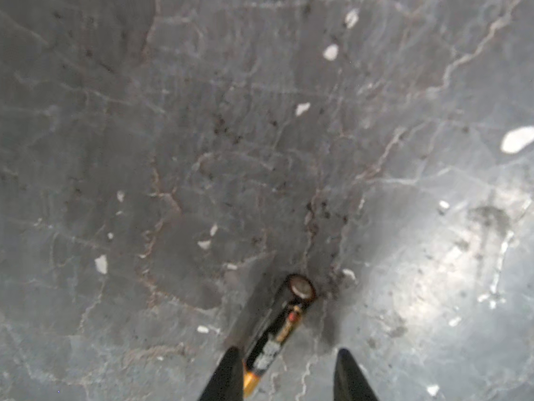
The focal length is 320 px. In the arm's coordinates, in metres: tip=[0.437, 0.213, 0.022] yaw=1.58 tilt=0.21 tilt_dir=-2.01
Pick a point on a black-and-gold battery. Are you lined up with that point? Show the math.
Black-and-gold battery: at (282, 324)
Where the gripper would land: (291, 336)
Error right in the picture ≈ -0.001 m
Error up in the picture ≈ 0.013 m
Picture right, in the arm's axes = (cos(yaw), sin(yaw)) = (cos(1.58), sin(1.58)) = (-0.009, 1.000)
Picture up, in the arm's axes = (-sin(yaw), cos(yaw)) = (-1.000, -0.009)
Move = error right × picture right + error up × picture up = -0.001 × (-0.009, 1.000) + 0.013 × (-1.000, -0.009) = (-0.013, -0.001) m
Target = tip + move = (0.437, 0.213) + (-0.013, -0.001) = (0.424, 0.212) m
Distance to move = √((-0.013)² + (-0.001)²) = 0.013 m
Lined up (within 0.02 m)? 0.013 < 0.02, so yes
